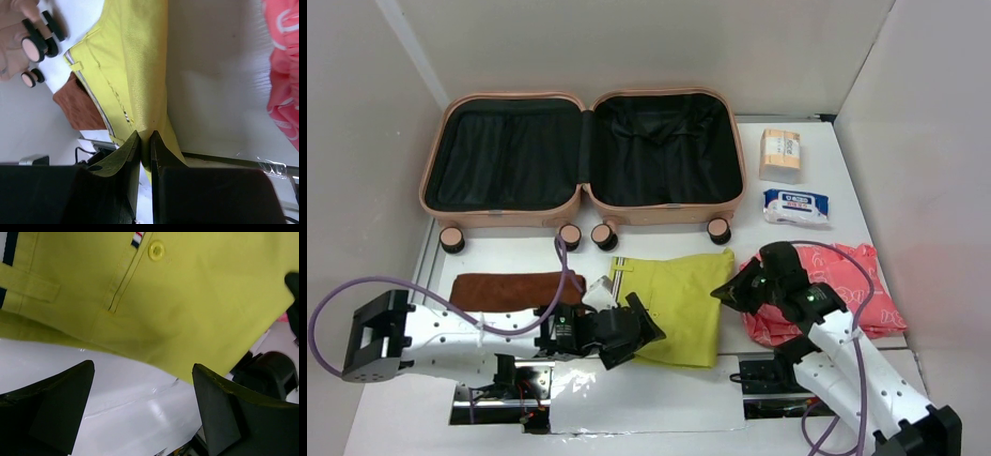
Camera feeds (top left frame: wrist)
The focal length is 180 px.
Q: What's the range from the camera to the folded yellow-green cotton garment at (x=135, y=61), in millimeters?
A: About 140 mm.
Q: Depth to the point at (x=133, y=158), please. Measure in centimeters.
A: The depth is 8.6 cm.
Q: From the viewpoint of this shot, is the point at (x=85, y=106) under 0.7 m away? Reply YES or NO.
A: YES.
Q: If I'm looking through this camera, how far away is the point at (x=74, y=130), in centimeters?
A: Depth: 81.8 cm.
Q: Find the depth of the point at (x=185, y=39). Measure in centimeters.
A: Somewhere near 17.8 cm.
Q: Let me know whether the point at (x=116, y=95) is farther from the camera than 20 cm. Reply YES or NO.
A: YES.
